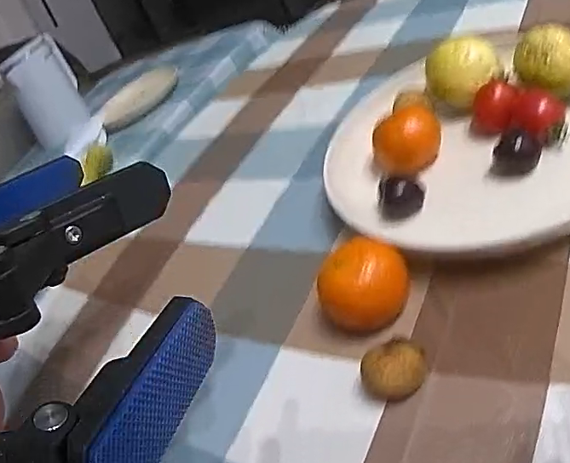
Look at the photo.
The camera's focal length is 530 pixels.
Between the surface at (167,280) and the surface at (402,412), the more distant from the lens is the surface at (167,280).
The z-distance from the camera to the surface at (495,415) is 0.18 m.
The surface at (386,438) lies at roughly 0.20 m from the camera.
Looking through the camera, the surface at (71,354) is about 0.35 m away.
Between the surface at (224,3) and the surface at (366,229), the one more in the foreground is the surface at (366,229).
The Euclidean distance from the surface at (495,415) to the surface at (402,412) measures 0.04 m.
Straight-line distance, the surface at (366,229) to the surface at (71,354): 0.24 m.
